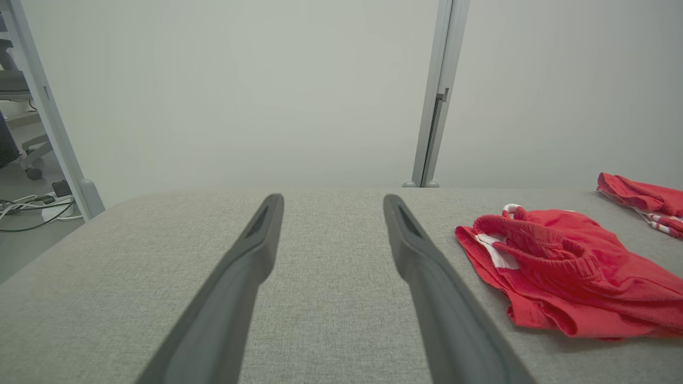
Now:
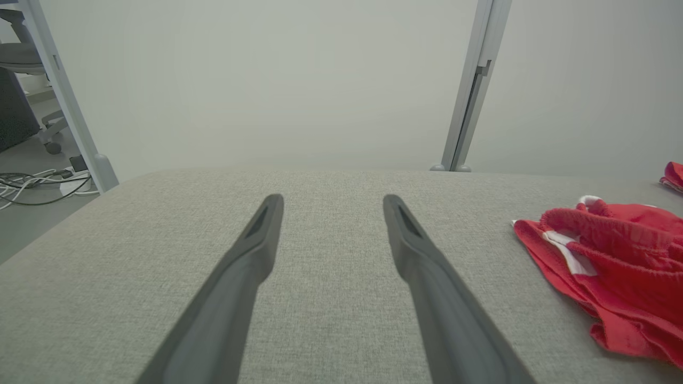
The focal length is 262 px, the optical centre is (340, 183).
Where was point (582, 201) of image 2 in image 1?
[506, 209]
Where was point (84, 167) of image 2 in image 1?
[67, 192]
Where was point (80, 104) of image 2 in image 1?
[68, 132]
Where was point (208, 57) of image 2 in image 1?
[194, 88]
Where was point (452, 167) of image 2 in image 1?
[422, 184]
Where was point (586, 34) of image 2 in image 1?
[529, 64]
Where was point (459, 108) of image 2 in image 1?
[424, 130]
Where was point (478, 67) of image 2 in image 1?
[438, 94]
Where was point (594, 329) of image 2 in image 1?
[509, 310]
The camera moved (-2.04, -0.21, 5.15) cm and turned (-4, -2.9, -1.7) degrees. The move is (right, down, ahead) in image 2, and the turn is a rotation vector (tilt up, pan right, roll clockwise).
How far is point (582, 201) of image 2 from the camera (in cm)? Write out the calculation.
Same point in image 1: (506, 209)
Lens distortion: too large to triangulate
Depth ≈ 23.4 cm
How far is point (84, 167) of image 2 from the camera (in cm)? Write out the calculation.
Same point in image 1: (67, 192)
Lens distortion: too large to triangulate
Depth ≈ 112.2 cm
